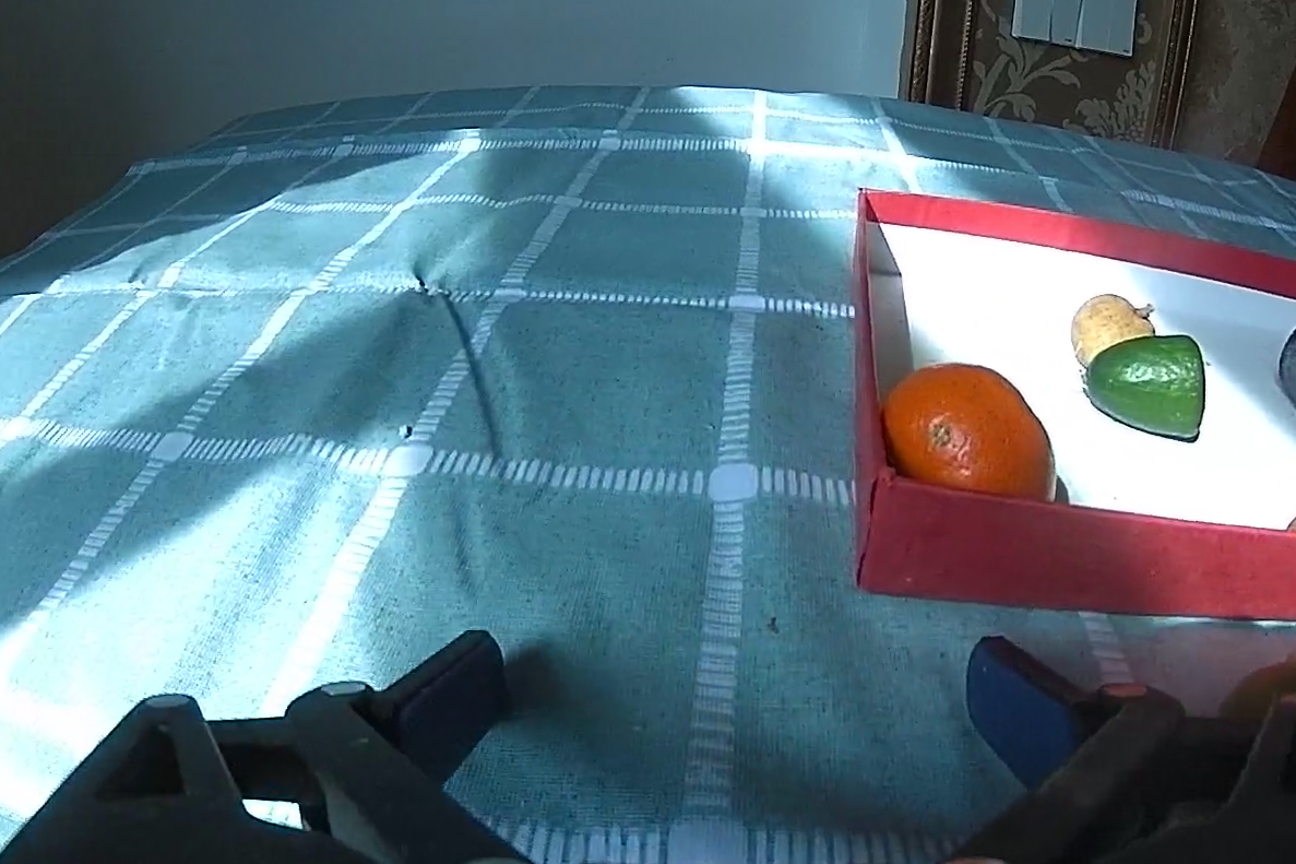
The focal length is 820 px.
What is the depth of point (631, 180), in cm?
41.1
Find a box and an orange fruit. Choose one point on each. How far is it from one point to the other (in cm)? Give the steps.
Box: at (1162, 528), depth: about 15.6 cm
Orange fruit: at (955, 424), depth: about 16.8 cm
Difference across the image: about 4.9 cm
Depth difference = 16.8 - 15.6 = 1.2 cm
Straight-line distance = sqrt(difference across the image^2 + depth difference^2) = sqrt(4.9^2 + 1.2^2) = 5.0 cm
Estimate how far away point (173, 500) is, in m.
0.192
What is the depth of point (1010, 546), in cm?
16.6
